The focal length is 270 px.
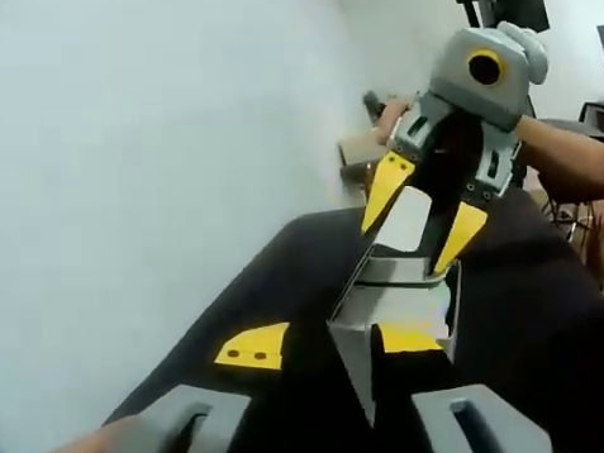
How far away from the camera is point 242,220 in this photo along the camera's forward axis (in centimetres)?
64.8

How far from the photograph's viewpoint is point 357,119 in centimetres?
167.0

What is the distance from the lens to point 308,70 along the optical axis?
1060mm

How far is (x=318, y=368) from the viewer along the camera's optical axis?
11.99 inches

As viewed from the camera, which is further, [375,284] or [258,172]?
[258,172]

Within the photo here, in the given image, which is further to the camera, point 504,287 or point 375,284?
point 504,287

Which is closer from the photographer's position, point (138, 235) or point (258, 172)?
point (138, 235)

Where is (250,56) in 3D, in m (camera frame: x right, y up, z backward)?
(-0.175, 0.520, -0.698)

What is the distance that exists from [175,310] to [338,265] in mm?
327

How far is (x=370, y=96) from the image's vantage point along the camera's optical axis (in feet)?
6.50

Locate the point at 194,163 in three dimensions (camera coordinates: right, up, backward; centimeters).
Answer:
(-23.0, 12.8, -52.4)

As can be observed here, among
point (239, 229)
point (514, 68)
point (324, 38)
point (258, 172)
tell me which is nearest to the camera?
point (514, 68)

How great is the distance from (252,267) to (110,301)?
1.118 ft

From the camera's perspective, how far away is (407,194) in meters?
0.15

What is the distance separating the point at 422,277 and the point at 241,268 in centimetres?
53.3

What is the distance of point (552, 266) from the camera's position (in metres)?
0.27

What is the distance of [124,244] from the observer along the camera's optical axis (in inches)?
14.54

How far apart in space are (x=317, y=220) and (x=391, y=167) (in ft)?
1.95

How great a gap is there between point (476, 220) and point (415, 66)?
7.724ft

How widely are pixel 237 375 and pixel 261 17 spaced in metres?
1.05

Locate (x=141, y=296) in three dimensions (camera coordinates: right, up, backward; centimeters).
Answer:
(-27.4, -12.2, -38.3)

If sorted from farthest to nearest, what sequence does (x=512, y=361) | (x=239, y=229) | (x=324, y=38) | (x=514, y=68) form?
(x=324, y=38) → (x=239, y=229) → (x=512, y=361) → (x=514, y=68)

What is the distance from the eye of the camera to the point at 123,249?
366 millimetres
